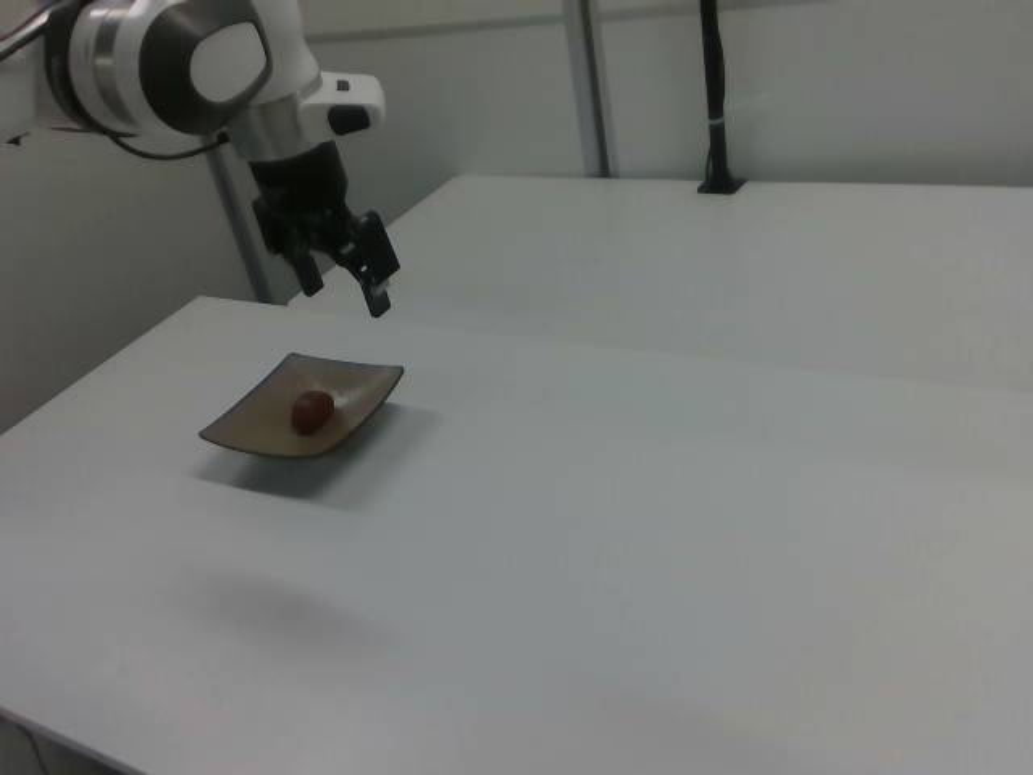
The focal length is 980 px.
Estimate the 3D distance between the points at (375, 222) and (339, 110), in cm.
9.9
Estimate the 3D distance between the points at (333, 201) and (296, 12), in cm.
15.4
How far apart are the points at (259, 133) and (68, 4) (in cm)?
15.9
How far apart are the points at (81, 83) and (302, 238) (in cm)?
24.2
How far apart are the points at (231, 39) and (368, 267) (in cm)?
22.8
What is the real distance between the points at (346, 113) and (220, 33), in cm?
13.3
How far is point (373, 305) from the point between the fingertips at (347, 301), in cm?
5.2
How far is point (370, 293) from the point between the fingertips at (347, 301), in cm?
5.6
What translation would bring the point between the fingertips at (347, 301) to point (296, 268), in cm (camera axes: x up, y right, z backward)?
3.1, -4.9, 0.2
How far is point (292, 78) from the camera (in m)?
0.77
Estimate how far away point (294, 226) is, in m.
0.87
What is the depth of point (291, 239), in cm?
89.3
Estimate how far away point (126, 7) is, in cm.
68.2
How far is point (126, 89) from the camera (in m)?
0.67
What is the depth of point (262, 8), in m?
0.73
